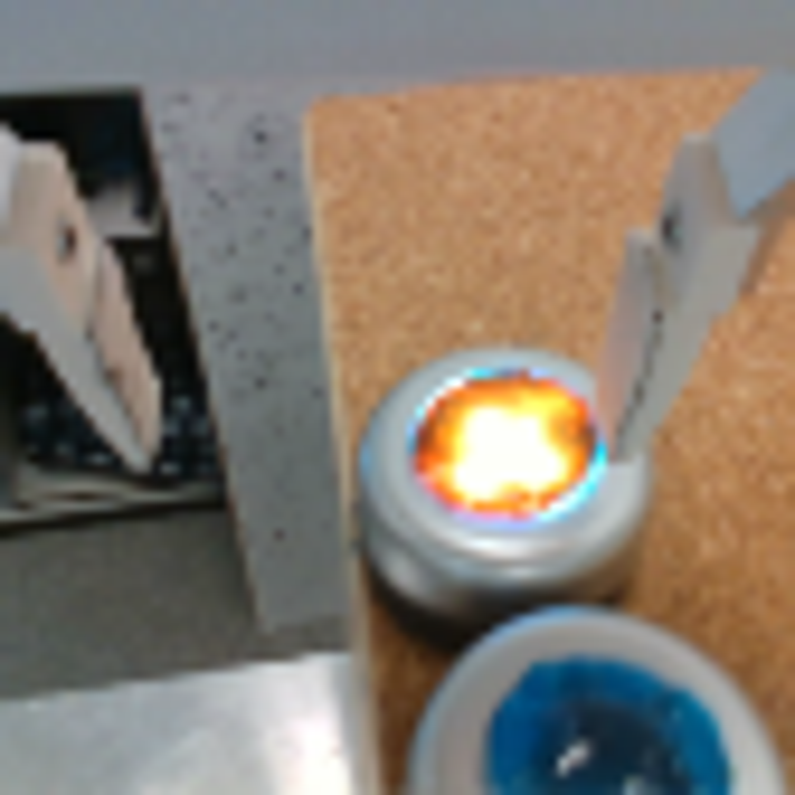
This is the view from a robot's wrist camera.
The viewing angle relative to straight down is 42 degrees.
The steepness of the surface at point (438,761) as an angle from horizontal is 39 degrees.
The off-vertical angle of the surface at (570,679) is 85 degrees.
